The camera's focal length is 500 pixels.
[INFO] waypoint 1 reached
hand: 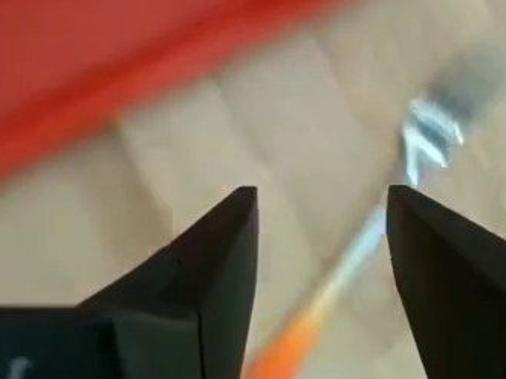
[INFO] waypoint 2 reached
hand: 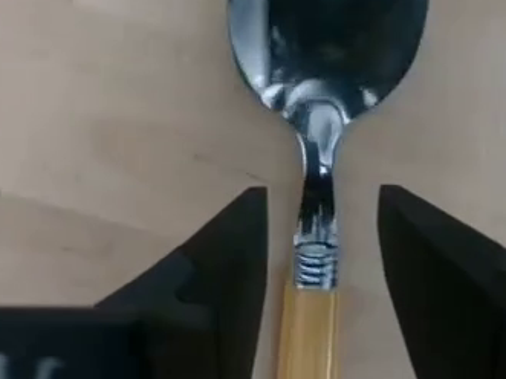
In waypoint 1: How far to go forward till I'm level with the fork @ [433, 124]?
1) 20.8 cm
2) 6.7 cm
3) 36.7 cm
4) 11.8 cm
4
